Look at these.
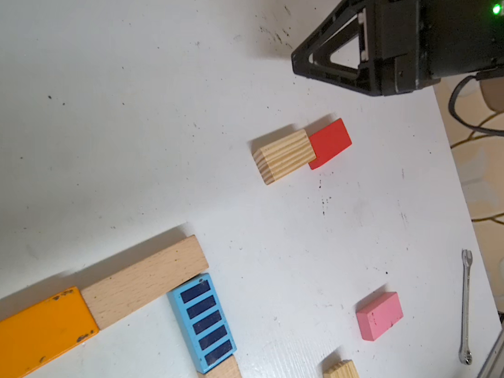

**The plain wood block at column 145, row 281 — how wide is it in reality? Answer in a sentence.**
The plain wood block at column 145, row 281 is roughly 24 mm across.

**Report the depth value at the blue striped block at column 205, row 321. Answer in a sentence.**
From the lens, the blue striped block at column 205, row 321 is about 212 mm away.

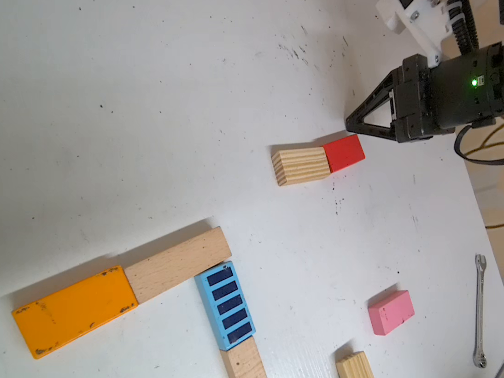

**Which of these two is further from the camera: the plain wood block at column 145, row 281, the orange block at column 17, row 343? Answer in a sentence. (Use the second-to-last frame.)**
Comparing how far the plain wood block at column 145, row 281 and the orange block at column 17, row 343 are from the camera, the farther is the plain wood block.

